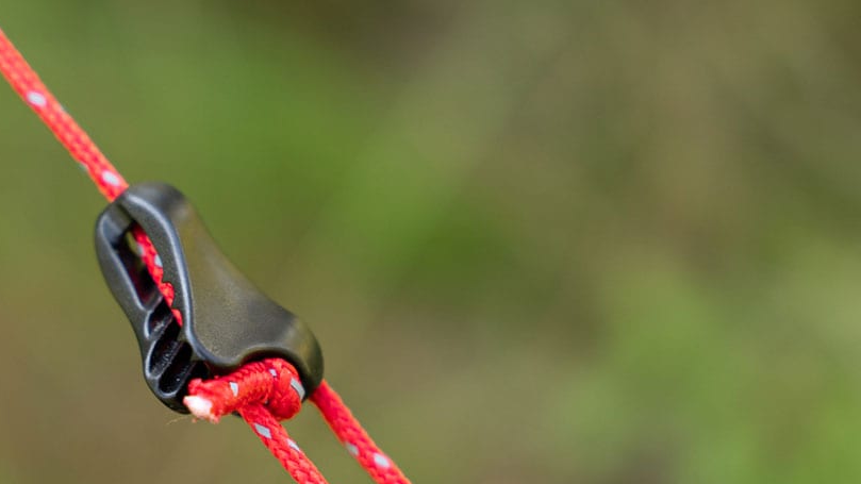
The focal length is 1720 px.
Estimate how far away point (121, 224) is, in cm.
18.1
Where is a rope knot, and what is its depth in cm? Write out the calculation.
Location: (248, 390)
Edges: (183, 399), (301, 383)
Span in the image = √((301 - 183)² + (399 - 383)²) = 119 px
Real span ≈ 1.2 cm
Distance from the camera = focal length · real span / span in the image = 1720 · 1.2 / 119 = 17.3 cm
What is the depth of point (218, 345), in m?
0.171
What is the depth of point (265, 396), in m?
0.174
